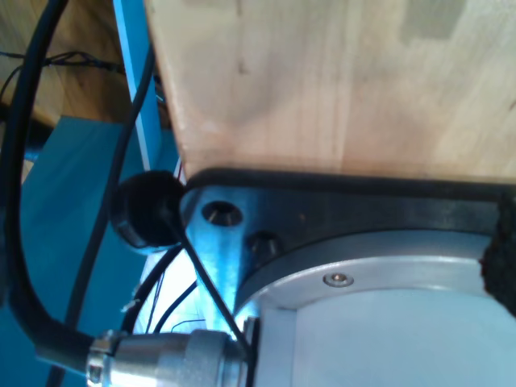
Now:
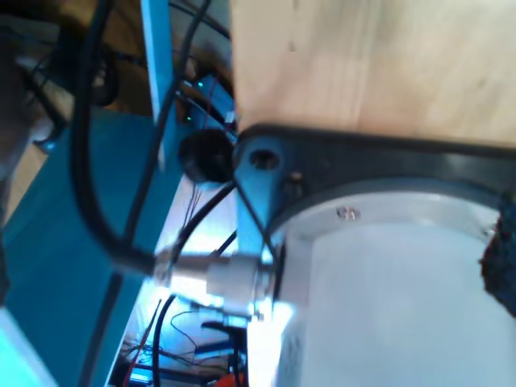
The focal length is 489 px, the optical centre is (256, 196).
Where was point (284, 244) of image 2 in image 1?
[257, 318]
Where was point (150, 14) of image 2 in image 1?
[122, 22]
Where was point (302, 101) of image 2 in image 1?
[265, 139]
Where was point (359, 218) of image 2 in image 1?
[353, 284]
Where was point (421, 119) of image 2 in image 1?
[428, 155]
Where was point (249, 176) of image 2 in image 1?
[205, 235]
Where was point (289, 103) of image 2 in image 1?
[248, 142]
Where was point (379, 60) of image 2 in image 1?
[366, 81]
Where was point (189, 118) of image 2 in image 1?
hidden
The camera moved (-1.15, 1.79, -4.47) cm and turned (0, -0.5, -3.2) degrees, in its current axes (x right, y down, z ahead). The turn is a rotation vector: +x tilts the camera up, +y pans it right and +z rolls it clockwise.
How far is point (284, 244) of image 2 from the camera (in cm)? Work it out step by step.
Same point in image 1: (257, 318)
Lens distortion: small
Corrected for the turn = (257, 318) rotated by (0, 0.5, 3.2) degrees = (254, 318)
Shift in y = 318 − 244 = 74 px
Pixels from centre = 318 − 196 = 122 px
Depth = (focal length × move down − pixels from centre × move ahead) / shift = (489 × 1.79 − 122 × (-4.47)) / 74 = (875.31 − (-545.34)) / 74 = 1420.65 / 74 = 19.2 cm
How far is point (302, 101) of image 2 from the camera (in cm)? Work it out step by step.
Same point in image 1: (265, 139)
Lens distortion: small
Corrected for the turn = (265, 139) rotated by (0, 0.5, 3.2) degrees = (272, 140)
Shift in y = 140 − 101 = 39 px
Pixels from centre = 140 − 196 = -56 px
Depth = (focal length × move down − pixels from centre × move ahead) / shift = (489 × 1.79 − (-56) × (-4.47)) / 39 = (875.31 − 250.32) / 39 = 624.99 / 39 = 16.0 cm
